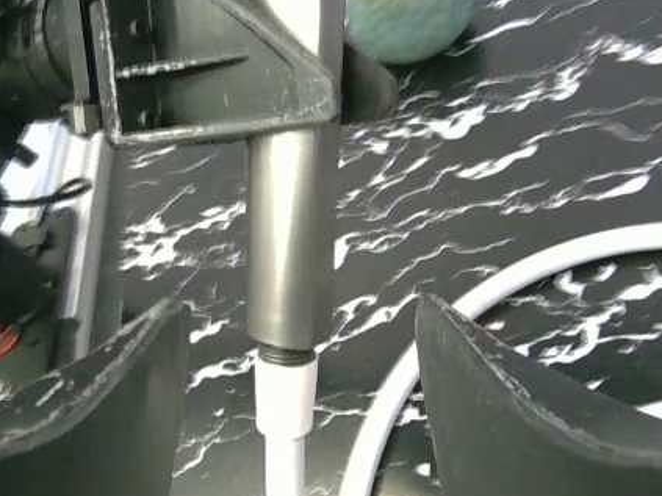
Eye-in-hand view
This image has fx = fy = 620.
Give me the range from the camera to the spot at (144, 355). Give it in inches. 4.2 in
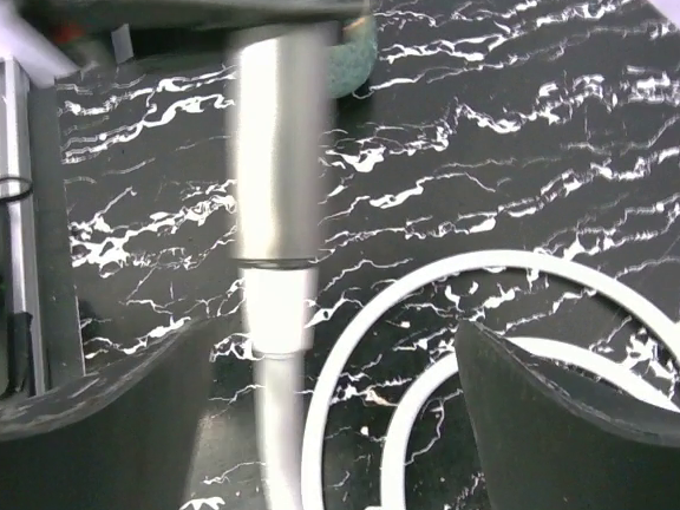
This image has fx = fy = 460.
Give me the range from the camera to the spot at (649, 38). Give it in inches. 21.2 in
